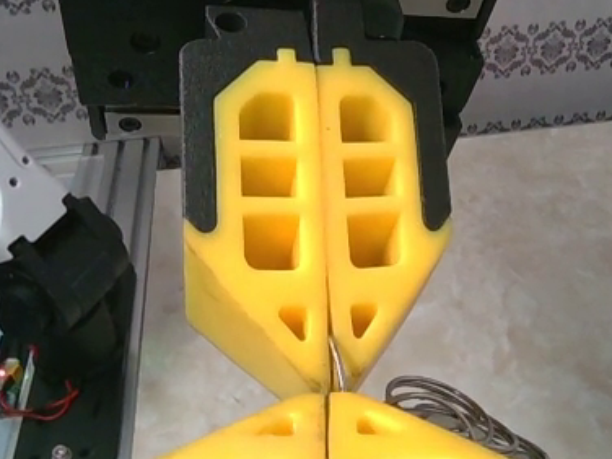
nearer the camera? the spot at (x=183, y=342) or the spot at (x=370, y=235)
spot at (x=370, y=235)
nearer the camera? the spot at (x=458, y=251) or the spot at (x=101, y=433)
spot at (x=101, y=433)
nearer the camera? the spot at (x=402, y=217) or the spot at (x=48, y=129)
spot at (x=402, y=217)
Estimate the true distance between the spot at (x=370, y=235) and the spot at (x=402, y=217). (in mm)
8
